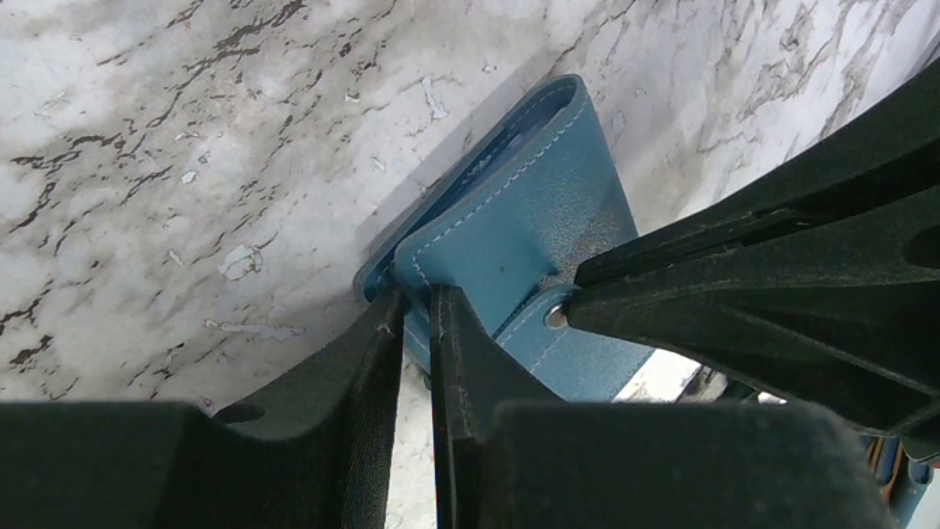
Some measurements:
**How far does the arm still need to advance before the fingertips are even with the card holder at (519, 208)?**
17 mm

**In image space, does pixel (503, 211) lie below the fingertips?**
no

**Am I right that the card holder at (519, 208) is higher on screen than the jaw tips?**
yes

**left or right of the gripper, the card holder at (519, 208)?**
right

